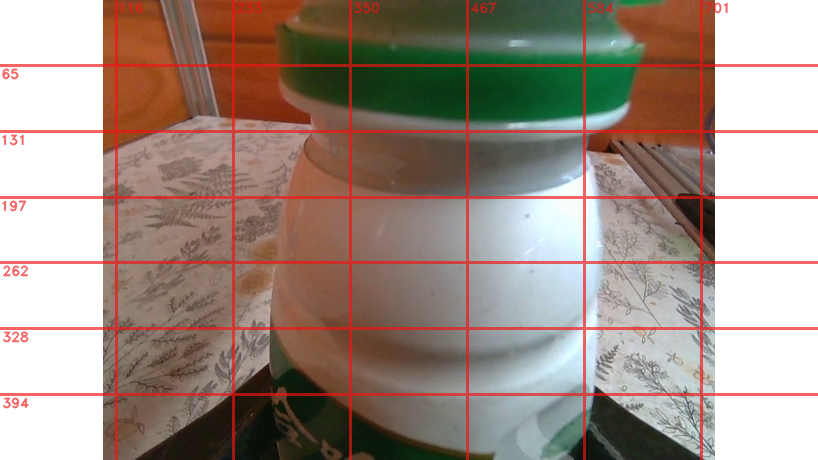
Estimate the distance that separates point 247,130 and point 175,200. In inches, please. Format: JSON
{"result_in": 9}
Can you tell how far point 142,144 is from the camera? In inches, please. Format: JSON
{"result_in": 21}
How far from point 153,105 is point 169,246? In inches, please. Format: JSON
{"result_in": 17}
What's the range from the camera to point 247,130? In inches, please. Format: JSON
{"result_in": 23}
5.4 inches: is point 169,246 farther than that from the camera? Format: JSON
{"result": true}
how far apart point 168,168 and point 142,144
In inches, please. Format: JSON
{"result_in": 4}
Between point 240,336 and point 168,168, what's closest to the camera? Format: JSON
{"result": "point 240,336"}
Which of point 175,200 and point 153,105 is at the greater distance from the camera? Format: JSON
{"result": "point 153,105"}
